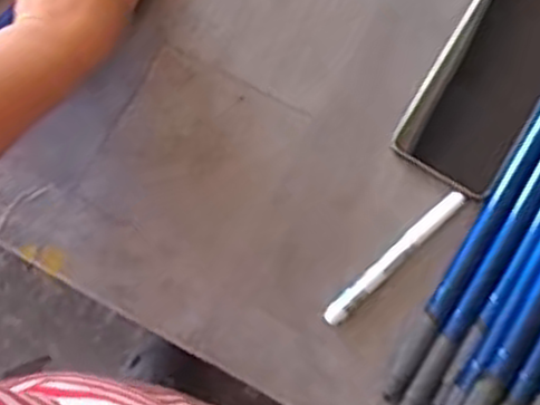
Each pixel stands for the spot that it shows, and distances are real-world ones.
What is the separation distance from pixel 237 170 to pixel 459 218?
0.154 m

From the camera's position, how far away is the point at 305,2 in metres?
0.606

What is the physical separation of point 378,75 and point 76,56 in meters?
0.207

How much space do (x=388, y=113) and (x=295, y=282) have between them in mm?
133

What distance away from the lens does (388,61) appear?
23.41 inches

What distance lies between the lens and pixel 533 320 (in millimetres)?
534

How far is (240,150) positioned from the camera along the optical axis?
0.595 meters

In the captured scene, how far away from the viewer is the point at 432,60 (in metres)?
0.591

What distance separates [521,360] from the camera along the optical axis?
20.77 inches

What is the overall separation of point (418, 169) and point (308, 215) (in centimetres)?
8.2

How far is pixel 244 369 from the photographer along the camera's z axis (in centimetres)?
58.1

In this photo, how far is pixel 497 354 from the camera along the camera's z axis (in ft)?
1.736

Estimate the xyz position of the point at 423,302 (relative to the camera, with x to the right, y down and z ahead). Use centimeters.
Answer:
(10.0, 6.4, 56.2)

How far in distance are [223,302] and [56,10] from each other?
21.9 cm

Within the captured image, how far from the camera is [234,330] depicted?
57.9cm

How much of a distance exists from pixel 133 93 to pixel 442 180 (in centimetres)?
22.3

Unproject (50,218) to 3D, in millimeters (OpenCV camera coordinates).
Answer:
(-150, 10, 591)

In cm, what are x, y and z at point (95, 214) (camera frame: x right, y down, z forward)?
(-12.0, 0.8, 59.1)
